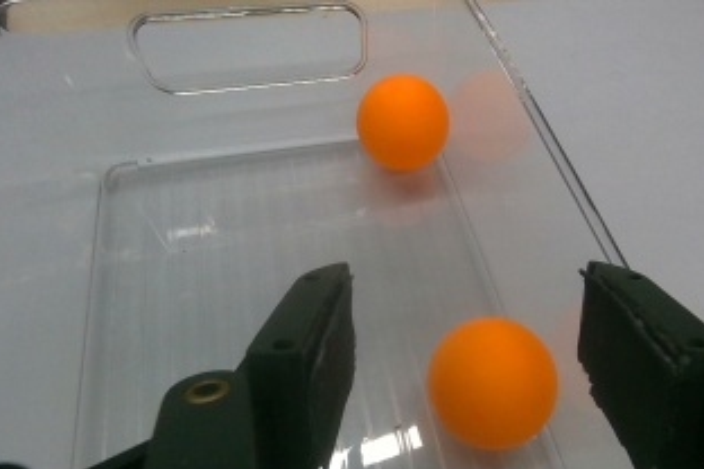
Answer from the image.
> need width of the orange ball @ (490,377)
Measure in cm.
4.0
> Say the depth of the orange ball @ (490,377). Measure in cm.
14.5
